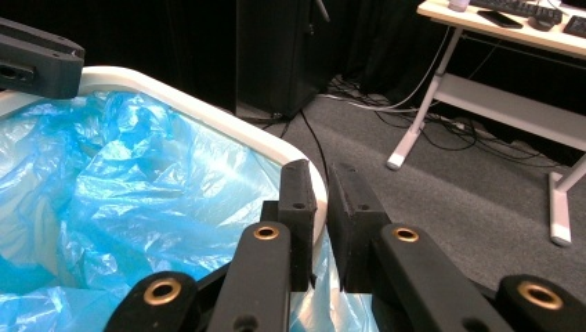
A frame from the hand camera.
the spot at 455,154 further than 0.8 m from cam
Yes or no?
yes
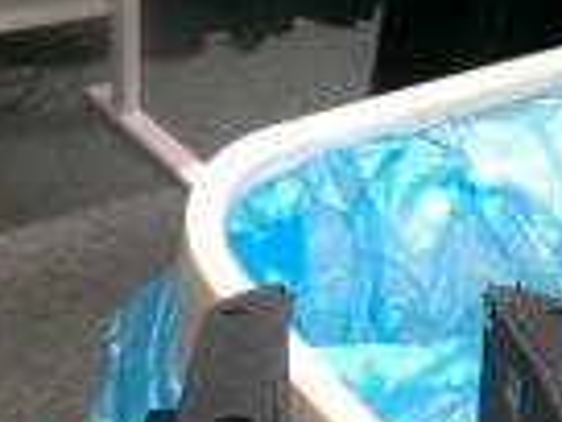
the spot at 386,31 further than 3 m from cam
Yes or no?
no
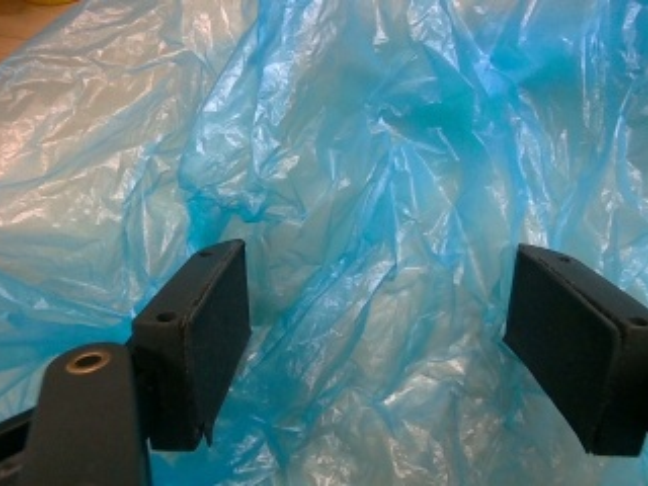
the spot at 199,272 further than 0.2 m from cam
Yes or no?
no
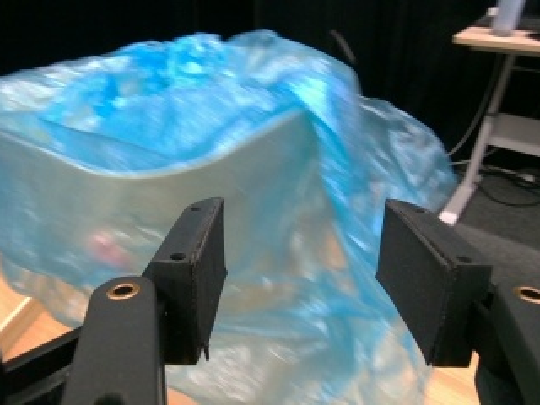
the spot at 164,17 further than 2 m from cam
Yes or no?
no
